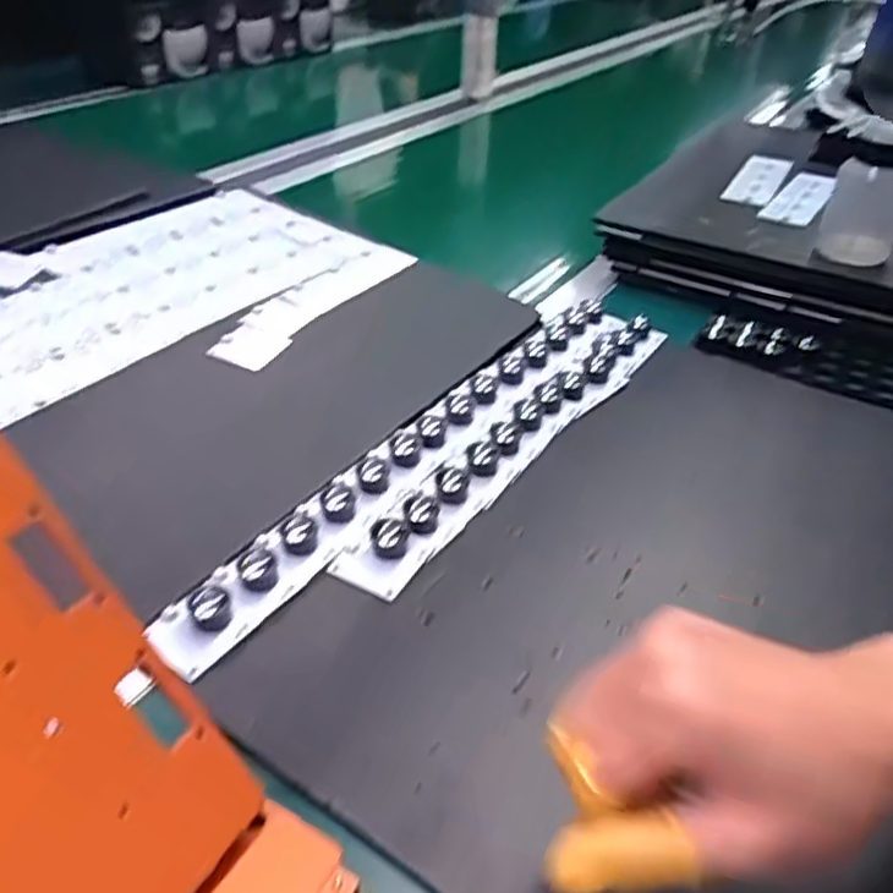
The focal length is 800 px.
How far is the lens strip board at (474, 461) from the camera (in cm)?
56.6
